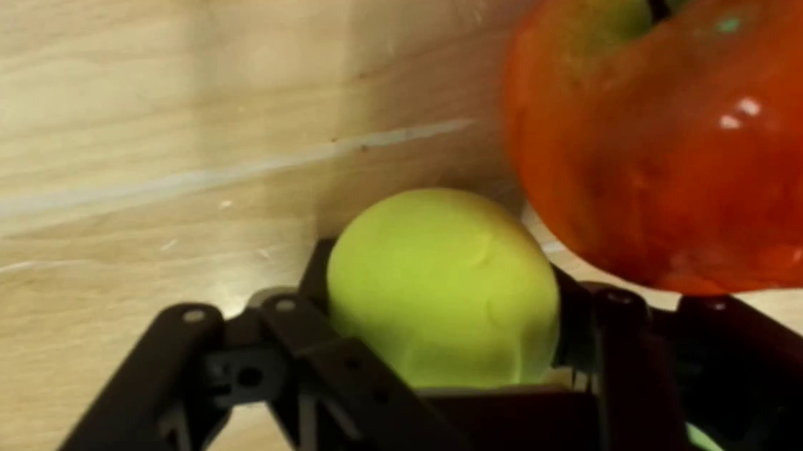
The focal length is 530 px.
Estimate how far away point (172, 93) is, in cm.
13.3
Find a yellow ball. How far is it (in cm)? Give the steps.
Pixel: (444, 286)
Edges: (329, 288), (557, 288)
Span in the image = 557 - 329 = 228 px
Actual span ~ 5.4 cm
Depth = focal length * actual span / span in the image = 530 * 5.4 / 228 = 12.6 cm
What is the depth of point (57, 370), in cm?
16.9
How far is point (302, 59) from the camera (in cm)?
13.2
